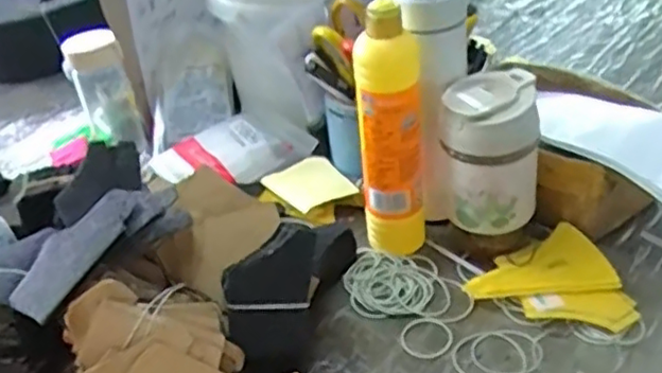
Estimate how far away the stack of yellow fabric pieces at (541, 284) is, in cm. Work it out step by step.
Edges: (463, 286), (622, 285)
Physical span ≈ 13.3 cm
Span in pixels = √((622 - 463)² + (286 - 285)²) = 159 px
Focal length ≈ 690 px
Depth = focal length × physical span / span in pixels = 690 × 13.3 / 159 = 57.7 cm
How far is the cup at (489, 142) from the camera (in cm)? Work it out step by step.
Edges: (486, 71), (502, 235)
Physical span ≈ 14.3 cm
Span in pixels = √((502 - 486)² + (235 - 71)²) = 165 px
Depth = focal length × physical span / span in pixels = 690 × 14.3 / 165 = 59.8 cm
